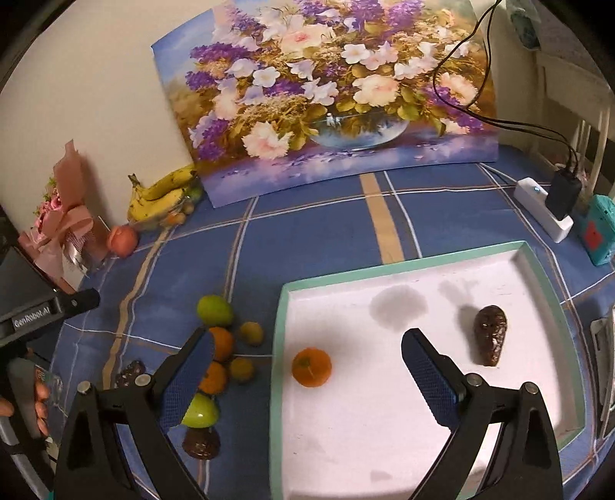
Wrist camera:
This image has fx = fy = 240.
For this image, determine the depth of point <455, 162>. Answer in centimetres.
About 34.0 centimetres from the camera.

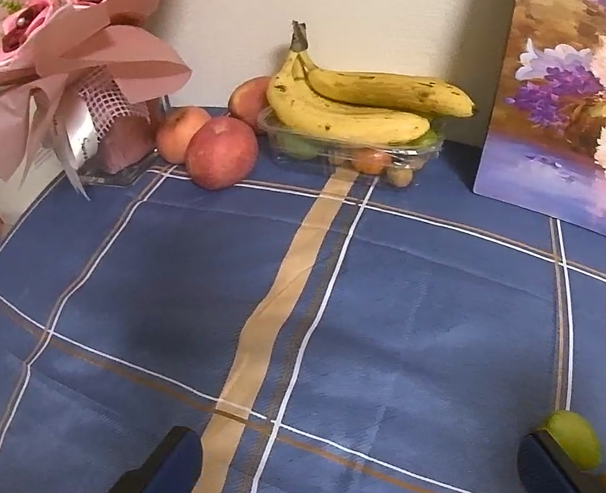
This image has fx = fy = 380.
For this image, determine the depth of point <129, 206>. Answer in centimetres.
About 39.6 centimetres from the camera.

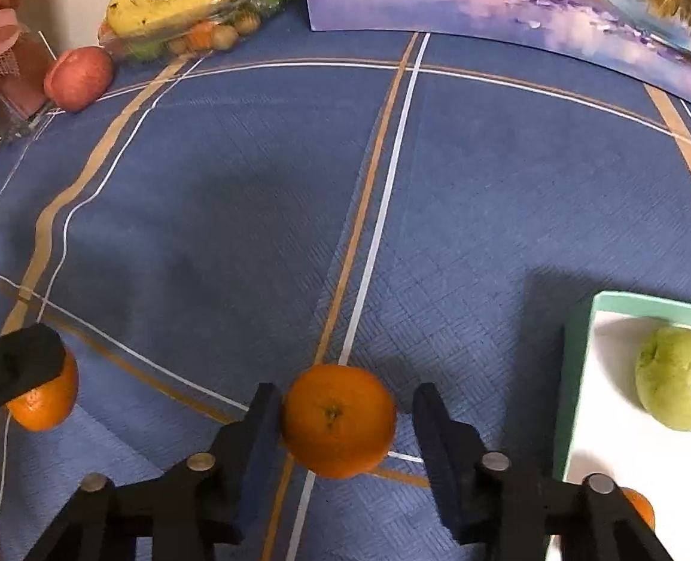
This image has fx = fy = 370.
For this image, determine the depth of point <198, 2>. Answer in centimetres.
About 23.5 centimetres from the camera.

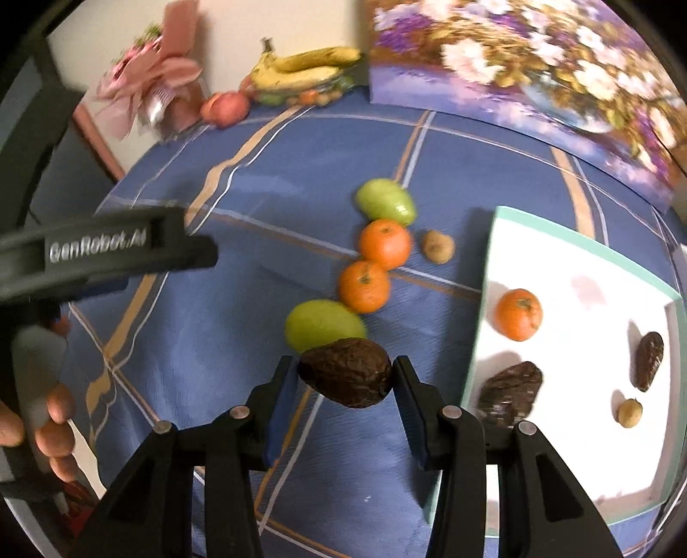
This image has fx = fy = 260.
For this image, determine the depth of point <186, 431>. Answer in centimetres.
About 6.7 centimetres from the camera.

